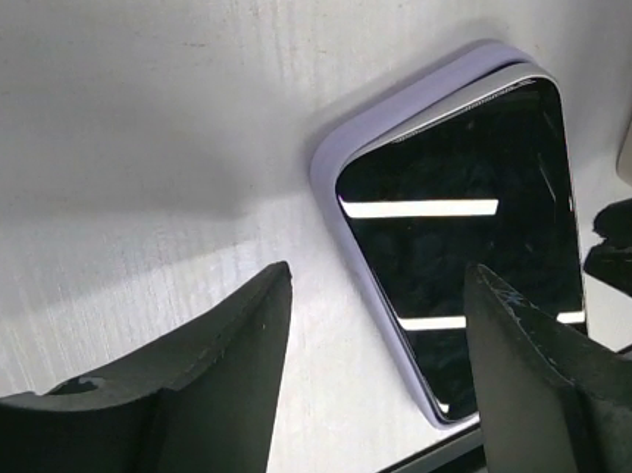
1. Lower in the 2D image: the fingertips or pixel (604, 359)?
pixel (604, 359)
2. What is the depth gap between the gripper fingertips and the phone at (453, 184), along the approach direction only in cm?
approximately 3.0 cm
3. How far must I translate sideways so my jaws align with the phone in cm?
2.2 cm right
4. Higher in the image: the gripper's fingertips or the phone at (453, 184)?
the phone at (453, 184)
